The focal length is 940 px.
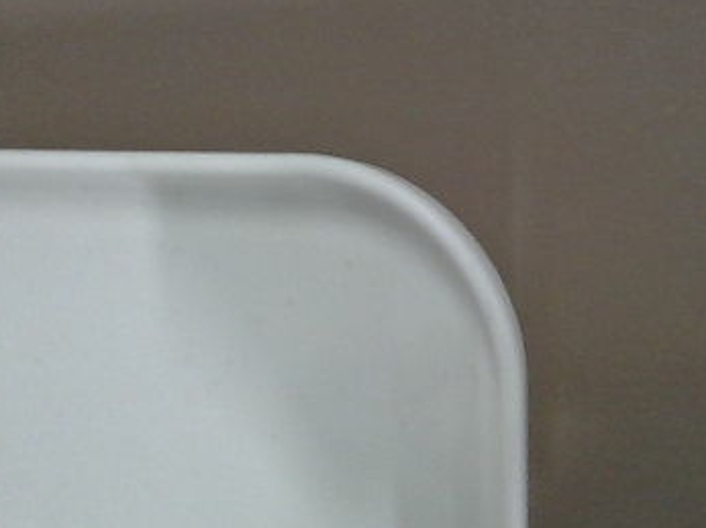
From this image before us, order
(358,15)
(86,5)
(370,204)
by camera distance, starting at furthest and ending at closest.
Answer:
1. (86,5)
2. (358,15)
3. (370,204)

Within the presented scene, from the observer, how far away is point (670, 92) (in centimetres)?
17.2

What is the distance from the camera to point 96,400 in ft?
0.622

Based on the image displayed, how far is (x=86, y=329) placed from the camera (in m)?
0.189

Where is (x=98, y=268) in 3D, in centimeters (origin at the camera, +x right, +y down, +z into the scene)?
(-4.9, 0.1, 18.7)

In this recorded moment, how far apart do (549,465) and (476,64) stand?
86 millimetres

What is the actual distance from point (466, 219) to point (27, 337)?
9.0 cm

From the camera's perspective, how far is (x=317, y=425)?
17.5 centimetres

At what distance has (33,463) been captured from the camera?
19.4cm

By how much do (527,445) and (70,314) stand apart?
0.319ft

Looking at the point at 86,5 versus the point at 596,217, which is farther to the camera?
the point at 86,5

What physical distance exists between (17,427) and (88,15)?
93mm

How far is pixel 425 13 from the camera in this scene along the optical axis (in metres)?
0.187

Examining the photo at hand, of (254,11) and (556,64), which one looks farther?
(254,11)

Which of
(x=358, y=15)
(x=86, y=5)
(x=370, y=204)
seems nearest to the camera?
(x=370, y=204)

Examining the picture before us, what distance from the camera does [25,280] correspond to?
191mm

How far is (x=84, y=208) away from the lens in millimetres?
187

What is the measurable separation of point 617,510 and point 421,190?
7.9 centimetres

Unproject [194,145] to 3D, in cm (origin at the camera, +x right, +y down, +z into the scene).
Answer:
(-3.6, -2.7, 21.7)

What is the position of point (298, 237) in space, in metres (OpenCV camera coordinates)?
(-0.010, -0.005, 0.172)

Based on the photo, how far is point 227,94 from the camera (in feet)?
0.691

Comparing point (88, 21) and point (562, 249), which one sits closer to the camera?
point (562, 249)

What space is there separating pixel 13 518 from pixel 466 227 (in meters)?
0.107
